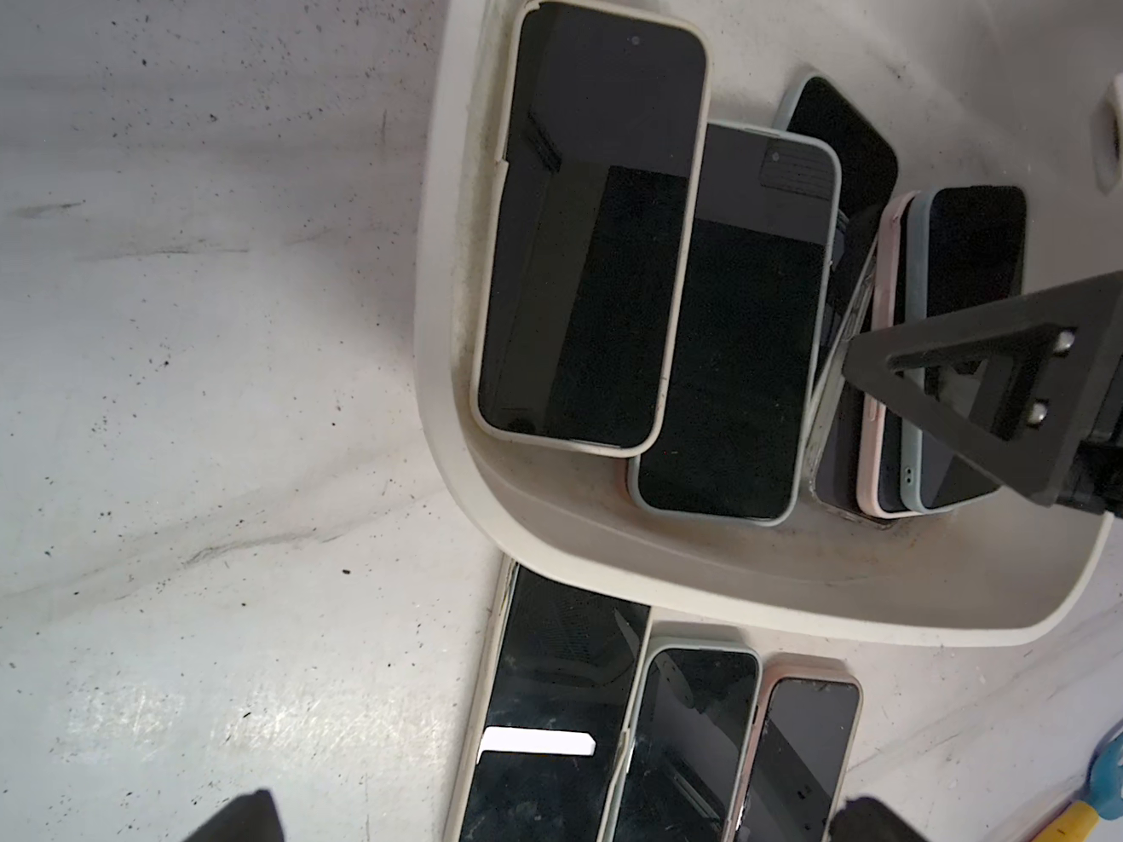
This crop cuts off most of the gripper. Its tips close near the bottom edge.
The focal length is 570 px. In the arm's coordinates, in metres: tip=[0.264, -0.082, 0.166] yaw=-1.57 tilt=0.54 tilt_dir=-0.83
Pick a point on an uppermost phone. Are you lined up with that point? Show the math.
Uppermost phone: at (607, 83)
Where the gripper would land: (411, 597)
Error right in the picture: about 0.068 m
Error up in the picture: about 0.178 m
Picture right, in the arm's axes = (cos(yaw), sin(yaw)) = (cos(-1.57), sin(-1.57)) = (0.001, -1.000)
Picture up, in the arm's axes = (-sin(yaw), cos(yaw)) = (1.000, 0.001)
Move = error right * picture right + error up * picture up = 0.068 * (0.001, -1.000) + 0.178 * (1.000, 0.001) = (0.178, -0.068) m
Goal = tip + move = (0.264, -0.082) + (0.178, -0.068) = (0.442, -0.150) m
Length of the move = sqrt(0.178^2 + (-0.068)^2) = 0.191 m
Lined up (within 0.02 m)? 0.191 >= 0.02, so no
